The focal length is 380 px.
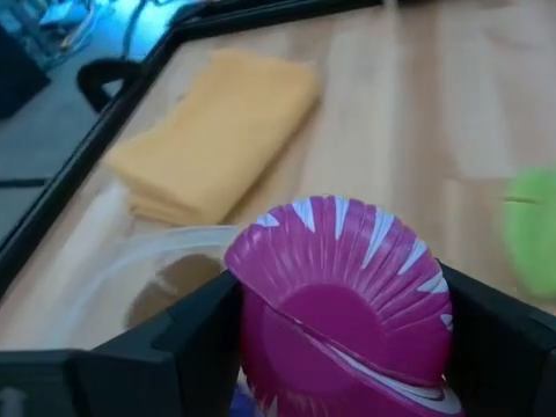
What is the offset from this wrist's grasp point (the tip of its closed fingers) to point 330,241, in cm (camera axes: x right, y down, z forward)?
(-0.6, -1.4, -3.7)

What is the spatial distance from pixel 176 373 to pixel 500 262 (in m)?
0.213

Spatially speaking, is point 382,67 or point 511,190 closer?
point 511,190

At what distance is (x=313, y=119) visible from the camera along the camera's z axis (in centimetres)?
35.4

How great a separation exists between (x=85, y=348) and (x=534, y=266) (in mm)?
288

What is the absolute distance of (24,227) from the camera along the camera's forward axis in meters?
0.361

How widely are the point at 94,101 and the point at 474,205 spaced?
0.493m

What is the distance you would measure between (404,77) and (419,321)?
336 mm

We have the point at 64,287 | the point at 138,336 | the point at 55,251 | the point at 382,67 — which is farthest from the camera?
the point at 382,67

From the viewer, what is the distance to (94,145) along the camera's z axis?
43.2 centimetres

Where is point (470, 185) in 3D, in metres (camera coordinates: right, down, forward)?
(0.134, -0.016, 0.253)

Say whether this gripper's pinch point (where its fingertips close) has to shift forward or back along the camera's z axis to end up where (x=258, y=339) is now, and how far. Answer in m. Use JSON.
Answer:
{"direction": "back", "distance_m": 0.034}

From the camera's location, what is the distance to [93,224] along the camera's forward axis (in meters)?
0.358

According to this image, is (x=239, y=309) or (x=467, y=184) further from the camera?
(x=467, y=184)

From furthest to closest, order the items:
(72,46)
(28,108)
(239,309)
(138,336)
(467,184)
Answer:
(72,46), (28,108), (467,184), (239,309), (138,336)

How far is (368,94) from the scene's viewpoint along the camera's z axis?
0.353 m

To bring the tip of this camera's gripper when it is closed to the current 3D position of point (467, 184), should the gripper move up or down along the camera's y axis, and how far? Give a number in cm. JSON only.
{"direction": "up", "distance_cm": 3.7}

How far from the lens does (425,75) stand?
0.344 m

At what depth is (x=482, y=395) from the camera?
0.235 feet

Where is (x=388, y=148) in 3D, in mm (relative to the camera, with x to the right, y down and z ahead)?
(90, -48, 299)

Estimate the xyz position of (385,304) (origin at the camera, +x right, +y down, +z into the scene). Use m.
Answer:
(0.019, 0.017, 0.066)

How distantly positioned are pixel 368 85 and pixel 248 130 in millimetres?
129

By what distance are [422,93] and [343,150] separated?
9.3 centimetres

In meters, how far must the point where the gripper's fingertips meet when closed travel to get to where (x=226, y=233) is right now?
0.140

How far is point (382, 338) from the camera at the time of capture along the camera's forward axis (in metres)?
0.065

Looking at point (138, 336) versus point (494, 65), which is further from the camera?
point (494, 65)

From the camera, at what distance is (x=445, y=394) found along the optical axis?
0.230ft
